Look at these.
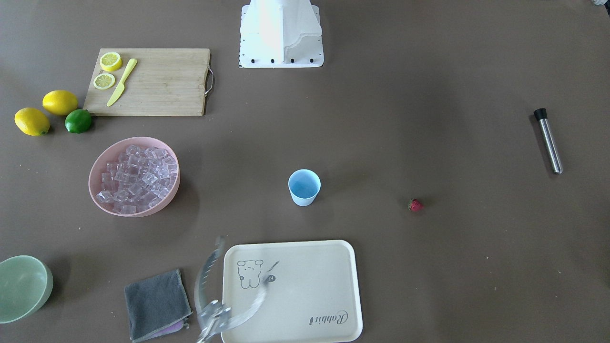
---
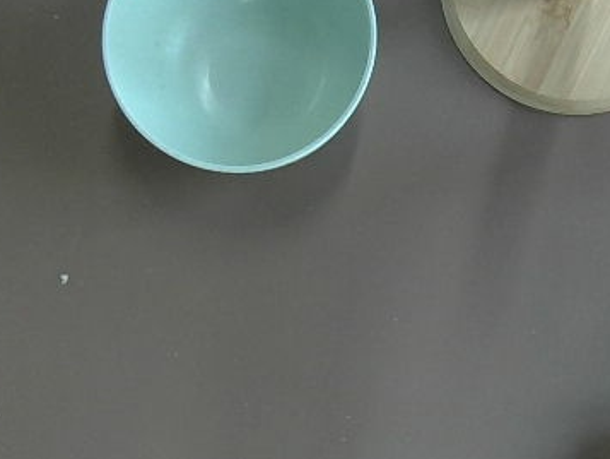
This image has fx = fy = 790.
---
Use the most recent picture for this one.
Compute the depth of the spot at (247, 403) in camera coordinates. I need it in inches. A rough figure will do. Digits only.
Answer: 17
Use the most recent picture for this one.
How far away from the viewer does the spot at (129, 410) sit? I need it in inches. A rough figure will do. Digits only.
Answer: 17
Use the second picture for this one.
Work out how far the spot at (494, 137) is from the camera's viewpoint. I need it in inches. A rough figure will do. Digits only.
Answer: 17
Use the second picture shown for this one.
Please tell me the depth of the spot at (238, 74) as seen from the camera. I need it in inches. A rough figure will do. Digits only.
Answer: 17
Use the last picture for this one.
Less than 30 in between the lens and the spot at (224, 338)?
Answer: yes
